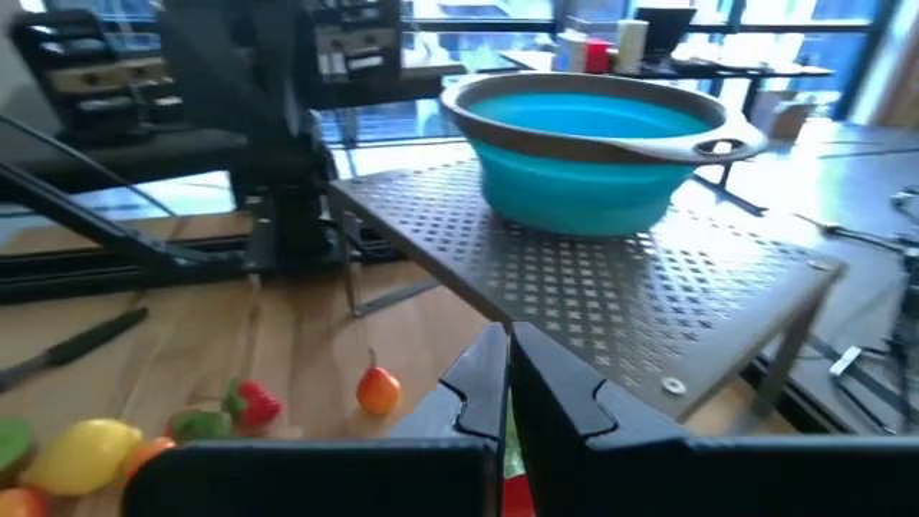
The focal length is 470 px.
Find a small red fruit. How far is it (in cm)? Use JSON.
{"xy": [378, 387], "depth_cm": 34.5}
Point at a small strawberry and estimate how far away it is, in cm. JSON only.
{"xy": [250, 402], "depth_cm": 32.9}
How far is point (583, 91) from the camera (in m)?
0.40
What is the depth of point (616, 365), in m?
0.21
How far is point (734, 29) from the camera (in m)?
3.57
